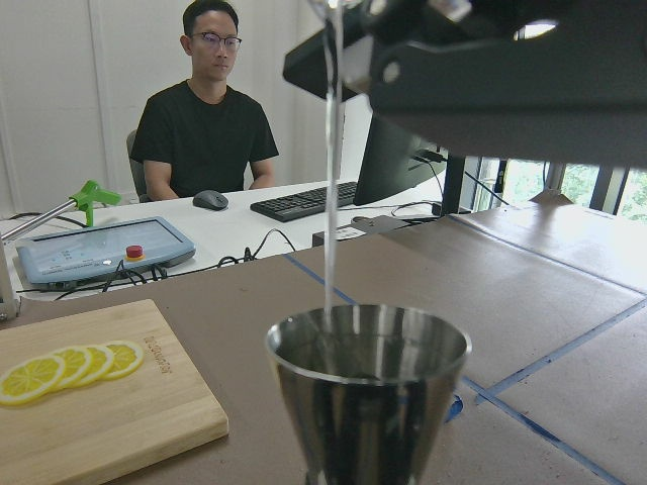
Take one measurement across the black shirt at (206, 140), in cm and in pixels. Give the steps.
Physical size ~ 40.2 cm
Opposite edges: (153, 96), (244, 171)
Size in pixels = sqrt((244 - 153)**2 + (171 - 96)**2) = 118 px
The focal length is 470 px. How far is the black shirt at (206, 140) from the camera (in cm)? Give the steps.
Distance = focal length * physical size / size in pixels = 470 * 40.2 / 118 = 160.1 cm
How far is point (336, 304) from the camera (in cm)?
61.8
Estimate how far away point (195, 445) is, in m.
0.384
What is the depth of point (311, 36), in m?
0.124
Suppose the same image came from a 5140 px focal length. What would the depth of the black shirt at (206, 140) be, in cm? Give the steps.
Distance = focal length * physical size / size in pixels = 5140 * 40.2 / 118 = 1751.1 cm
